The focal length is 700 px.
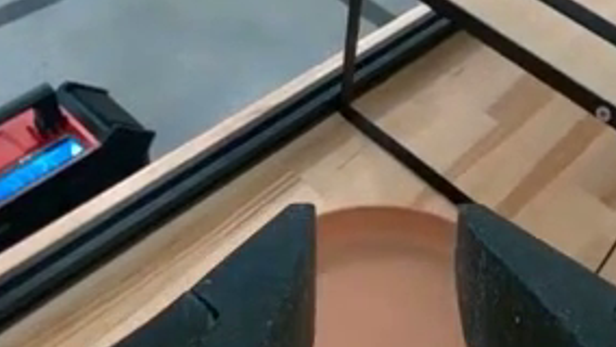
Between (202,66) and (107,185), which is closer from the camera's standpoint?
(107,185)

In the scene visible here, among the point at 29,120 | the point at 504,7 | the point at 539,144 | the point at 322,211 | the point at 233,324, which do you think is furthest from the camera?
the point at 29,120

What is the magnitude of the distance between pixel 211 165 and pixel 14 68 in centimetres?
145.2

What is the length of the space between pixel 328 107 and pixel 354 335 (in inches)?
6.76

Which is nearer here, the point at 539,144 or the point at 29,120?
the point at 539,144

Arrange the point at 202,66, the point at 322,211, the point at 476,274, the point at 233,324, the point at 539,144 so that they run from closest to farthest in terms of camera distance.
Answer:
the point at 233,324
the point at 476,274
the point at 322,211
the point at 539,144
the point at 202,66

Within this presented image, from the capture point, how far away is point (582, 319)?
0.228ft

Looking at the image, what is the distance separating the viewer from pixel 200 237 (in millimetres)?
435

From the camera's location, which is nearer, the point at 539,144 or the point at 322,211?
the point at 322,211

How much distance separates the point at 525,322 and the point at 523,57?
0.945 feet

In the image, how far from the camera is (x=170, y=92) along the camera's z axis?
66.42 inches

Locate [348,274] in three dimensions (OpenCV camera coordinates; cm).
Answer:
(2.4, 5.9, 42.2)

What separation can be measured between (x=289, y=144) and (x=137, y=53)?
4.539 feet

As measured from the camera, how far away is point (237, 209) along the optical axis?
0.45 meters

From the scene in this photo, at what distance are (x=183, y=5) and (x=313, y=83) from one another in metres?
1.50

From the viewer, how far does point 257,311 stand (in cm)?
7.1

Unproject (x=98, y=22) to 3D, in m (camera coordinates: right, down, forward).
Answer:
(-0.550, -0.399, 1.842)

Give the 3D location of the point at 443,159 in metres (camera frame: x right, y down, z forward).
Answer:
(0.094, -0.010, 0.487)

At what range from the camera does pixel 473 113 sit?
51.6cm

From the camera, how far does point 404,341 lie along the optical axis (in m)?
0.40

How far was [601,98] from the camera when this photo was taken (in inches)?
12.63

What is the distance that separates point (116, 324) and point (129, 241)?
0.05 meters

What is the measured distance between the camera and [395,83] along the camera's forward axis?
0.53 metres
